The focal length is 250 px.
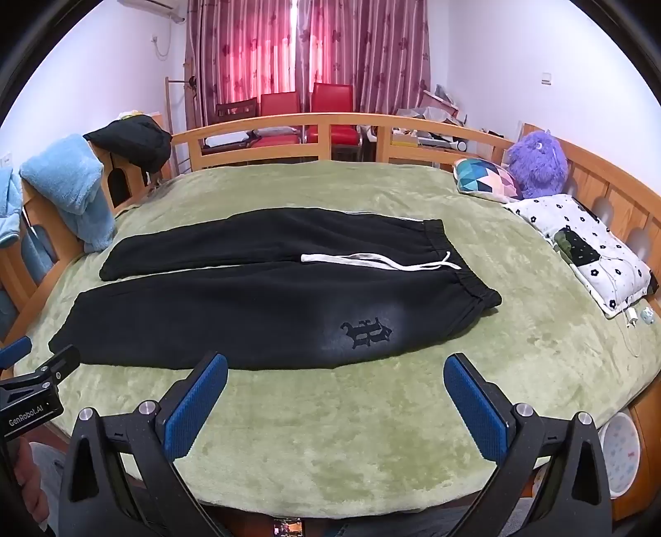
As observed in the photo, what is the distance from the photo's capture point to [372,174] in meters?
0.99

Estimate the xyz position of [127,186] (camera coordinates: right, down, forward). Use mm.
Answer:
(-958, -438, 819)

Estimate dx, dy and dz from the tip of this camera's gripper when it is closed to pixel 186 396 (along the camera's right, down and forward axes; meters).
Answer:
(-0.054, 0.005, -0.056)

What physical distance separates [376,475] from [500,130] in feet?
6.54

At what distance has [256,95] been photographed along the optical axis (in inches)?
72.98

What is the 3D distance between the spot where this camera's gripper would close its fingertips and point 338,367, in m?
0.23

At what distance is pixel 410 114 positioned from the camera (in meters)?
1.75

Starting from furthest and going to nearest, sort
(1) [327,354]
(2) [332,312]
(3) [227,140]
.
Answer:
(3) [227,140], (2) [332,312], (1) [327,354]

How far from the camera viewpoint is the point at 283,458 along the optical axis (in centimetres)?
24.3

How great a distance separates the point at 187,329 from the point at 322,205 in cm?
53.8

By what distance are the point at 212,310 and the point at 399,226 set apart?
0.48 meters

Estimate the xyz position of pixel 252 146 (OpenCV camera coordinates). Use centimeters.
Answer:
(-60.9, -98.7, 161.9)

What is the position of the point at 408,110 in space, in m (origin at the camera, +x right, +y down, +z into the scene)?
(0.666, -1.573, 1.896)

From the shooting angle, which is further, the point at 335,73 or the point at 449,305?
the point at 335,73

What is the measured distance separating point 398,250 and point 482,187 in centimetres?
67.1

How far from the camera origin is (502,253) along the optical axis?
58.6cm

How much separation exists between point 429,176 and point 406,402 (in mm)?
1024

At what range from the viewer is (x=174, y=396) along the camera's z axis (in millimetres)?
71

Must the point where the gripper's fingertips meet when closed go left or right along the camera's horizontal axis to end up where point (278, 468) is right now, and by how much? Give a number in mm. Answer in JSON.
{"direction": "left", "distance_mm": 67}

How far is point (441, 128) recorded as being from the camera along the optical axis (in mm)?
991

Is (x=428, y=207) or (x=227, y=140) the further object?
(x=227, y=140)

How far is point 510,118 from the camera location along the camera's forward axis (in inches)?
44.63

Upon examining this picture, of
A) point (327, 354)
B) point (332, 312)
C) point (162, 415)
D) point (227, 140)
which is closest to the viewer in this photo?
point (162, 415)

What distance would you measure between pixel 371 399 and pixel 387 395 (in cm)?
2.2

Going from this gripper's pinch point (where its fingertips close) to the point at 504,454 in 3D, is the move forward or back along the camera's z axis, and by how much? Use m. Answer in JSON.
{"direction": "back", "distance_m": 0.076}

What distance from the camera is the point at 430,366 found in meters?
0.34

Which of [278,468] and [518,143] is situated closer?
[278,468]
